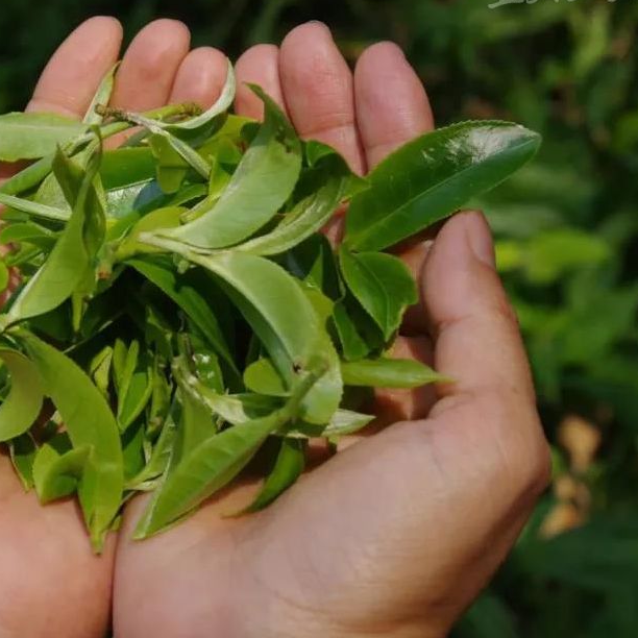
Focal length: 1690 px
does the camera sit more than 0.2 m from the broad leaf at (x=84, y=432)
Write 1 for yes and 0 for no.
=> 1
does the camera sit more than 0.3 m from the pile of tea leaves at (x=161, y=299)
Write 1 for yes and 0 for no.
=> 1
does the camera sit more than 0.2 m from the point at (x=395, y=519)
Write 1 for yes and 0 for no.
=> 1
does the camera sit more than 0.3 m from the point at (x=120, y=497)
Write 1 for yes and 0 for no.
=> 1
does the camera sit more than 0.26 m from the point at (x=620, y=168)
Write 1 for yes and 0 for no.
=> 1
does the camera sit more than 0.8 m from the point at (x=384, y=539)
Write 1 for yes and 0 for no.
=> 0
